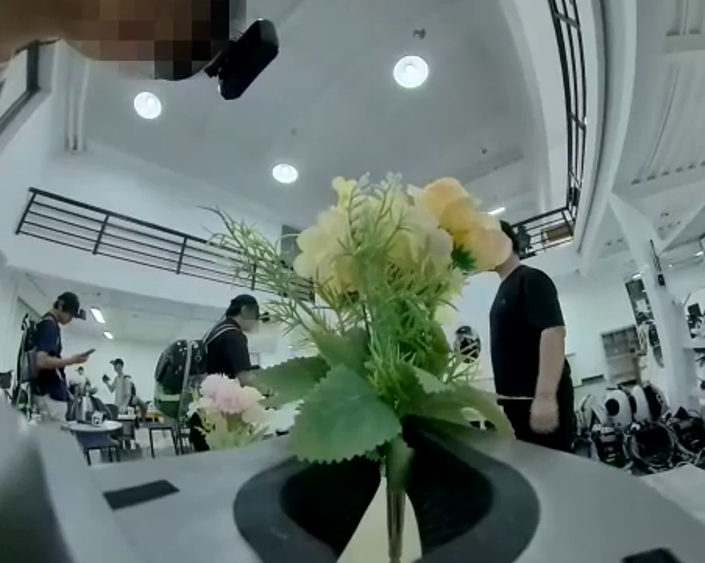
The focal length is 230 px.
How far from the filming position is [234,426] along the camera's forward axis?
299 mm

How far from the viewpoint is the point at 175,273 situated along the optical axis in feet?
12.71

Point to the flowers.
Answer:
(387, 275)

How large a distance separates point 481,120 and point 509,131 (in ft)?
2.77

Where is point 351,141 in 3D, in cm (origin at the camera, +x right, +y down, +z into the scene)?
(-9.3, -317.5, 499.8)

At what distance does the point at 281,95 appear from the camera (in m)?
3.94

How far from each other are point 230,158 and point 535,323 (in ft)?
21.00

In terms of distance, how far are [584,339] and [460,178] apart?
523.5cm

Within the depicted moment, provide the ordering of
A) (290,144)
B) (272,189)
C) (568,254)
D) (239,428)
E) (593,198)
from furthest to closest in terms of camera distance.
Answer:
(272,189)
(290,144)
(568,254)
(593,198)
(239,428)

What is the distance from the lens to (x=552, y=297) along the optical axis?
745 mm

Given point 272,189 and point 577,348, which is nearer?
point 577,348

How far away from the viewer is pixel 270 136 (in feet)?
15.51

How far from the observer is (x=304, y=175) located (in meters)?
5.83

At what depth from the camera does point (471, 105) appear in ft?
13.00

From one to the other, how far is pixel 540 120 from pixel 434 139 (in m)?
2.37

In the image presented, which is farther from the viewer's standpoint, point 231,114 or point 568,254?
point 231,114

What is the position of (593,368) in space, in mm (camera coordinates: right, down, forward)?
(4934, 1748, 3130)

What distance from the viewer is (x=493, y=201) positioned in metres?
6.65
